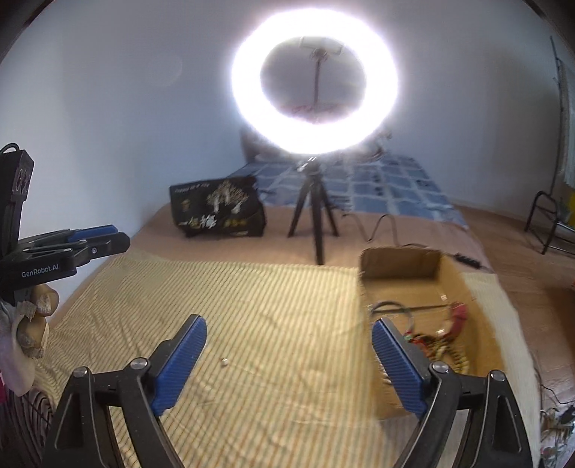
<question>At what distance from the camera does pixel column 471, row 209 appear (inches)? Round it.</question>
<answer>55</answer>
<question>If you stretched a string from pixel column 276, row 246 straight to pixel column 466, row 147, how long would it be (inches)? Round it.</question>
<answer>66</answer>
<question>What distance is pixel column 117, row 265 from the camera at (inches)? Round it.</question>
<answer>18</answer>
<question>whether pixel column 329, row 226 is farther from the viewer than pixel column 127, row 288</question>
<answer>Yes.</answer>
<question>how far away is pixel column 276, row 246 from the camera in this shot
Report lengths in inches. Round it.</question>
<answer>20</answer>
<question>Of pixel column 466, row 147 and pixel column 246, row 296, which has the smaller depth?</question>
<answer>pixel column 246, row 296</answer>
